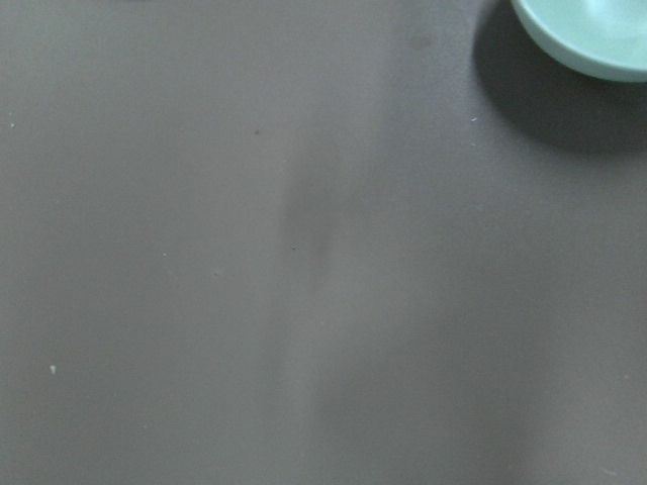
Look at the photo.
ok so pixel (424, 37) and pixel (26, 196), which one is further away from the camera in this shot
(a) pixel (424, 37)
(b) pixel (26, 196)
(b)
Along the viewing direction, how far away is pixel (298, 444)?
(a) 3 centimeters
(b) 6 centimeters
(c) 13 centimeters
(d) 28 centimeters
(d)
Distance between pixel (237, 418) and pixel (505, 49) please
(a) 43 centimeters
(b) 27 centimeters
(c) 111 centimeters
(d) 69 centimeters
(b)
Estimate the true distance between pixel (298, 444) and pixel (395, 130).
(a) 20 centimeters
(b) 9 centimeters
(c) 43 centimeters
(d) 4 centimeters
(a)
How far does pixel (395, 130) lie from the point of view of this shot?
(a) 28 centimeters
(b) 89 centimeters
(c) 50 centimeters
(a)
In the actual world, pixel (490, 216) is how far from pixel (26, 196)?
(a) 33 centimeters
(b) 21 centimeters
(a)
Estimate the camera's range to pixel (505, 49).
(a) 26 centimeters
(b) 42 centimeters
(a)
Estimate the distance from the camera to pixel (237, 418).
(a) 14 centimeters
(b) 29 centimeters
(b)
